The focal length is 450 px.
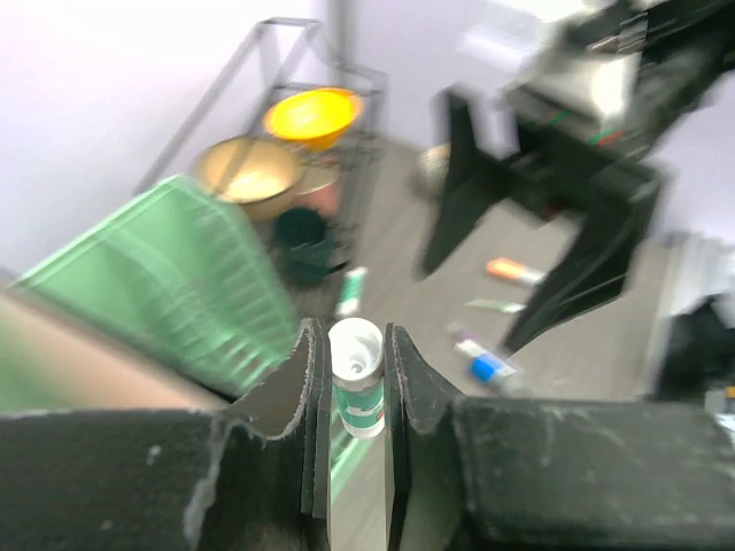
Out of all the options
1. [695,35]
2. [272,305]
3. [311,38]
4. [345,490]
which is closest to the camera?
[695,35]

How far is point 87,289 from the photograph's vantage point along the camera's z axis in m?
0.406

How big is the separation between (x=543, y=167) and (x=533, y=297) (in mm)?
70

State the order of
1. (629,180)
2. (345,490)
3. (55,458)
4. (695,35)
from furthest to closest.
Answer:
(345,490) > (695,35) > (629,180) > (55,458)

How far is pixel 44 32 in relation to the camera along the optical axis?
469mm

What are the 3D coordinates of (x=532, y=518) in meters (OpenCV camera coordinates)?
(0.011, 0.016, 0.029)

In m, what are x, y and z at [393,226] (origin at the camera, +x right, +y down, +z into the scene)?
(0.043, -0.088, 0.780)

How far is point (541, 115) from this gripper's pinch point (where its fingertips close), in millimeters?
147

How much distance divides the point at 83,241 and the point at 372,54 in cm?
69.4

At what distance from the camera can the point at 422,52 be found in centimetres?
82.6

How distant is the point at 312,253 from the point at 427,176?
280 mm

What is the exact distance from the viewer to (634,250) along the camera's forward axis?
0.220 metres

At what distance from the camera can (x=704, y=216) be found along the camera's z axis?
0.760 metres

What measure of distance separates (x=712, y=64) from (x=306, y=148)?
1.629 ft

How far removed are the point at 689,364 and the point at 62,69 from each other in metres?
0.826

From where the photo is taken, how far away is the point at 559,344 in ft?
2.117

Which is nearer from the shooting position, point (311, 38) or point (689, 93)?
point (689, 93)

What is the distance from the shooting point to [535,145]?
0.763 feet

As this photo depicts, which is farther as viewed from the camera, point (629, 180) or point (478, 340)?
point (478, 340)

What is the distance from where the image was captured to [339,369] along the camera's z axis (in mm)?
134

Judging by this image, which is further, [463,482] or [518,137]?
[518,137]

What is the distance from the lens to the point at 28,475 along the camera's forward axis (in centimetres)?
3.1

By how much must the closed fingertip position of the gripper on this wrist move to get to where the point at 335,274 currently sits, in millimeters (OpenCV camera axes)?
(-47, -23, 557)

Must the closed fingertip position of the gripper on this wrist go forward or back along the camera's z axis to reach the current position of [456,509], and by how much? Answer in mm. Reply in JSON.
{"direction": "back", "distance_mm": 108}

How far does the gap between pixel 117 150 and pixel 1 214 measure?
0.158 meters

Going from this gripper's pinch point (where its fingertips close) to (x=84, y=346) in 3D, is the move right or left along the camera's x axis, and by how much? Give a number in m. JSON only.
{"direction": "left", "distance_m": 0.174}

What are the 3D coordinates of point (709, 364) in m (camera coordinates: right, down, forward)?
(0.404, 0.103, 0.528)
